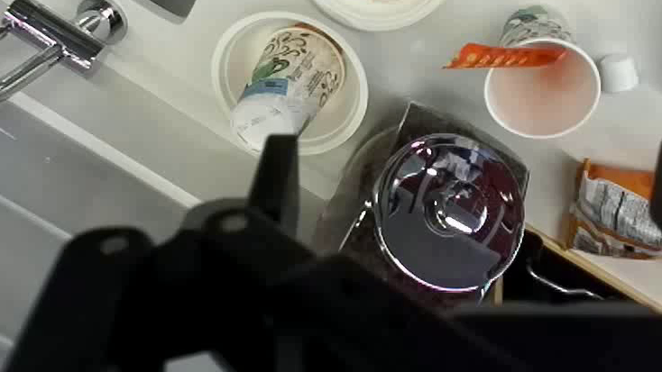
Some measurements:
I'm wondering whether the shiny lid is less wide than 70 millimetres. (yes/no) no
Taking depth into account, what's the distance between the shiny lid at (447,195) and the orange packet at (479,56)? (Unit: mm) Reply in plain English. distance from the shiny lid at (447,195) to the orange packet at (479,56) is roughly 131 millimetres
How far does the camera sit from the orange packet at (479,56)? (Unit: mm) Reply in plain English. The depth of the orange packet at (479,56) is 559 millimetres.
